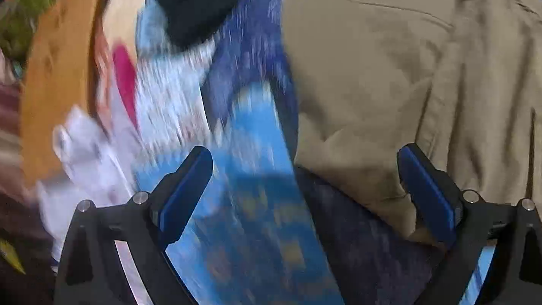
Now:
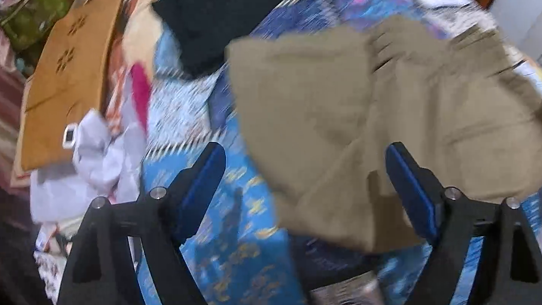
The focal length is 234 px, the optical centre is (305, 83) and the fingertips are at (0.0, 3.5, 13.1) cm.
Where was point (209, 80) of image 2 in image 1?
[202, 52]
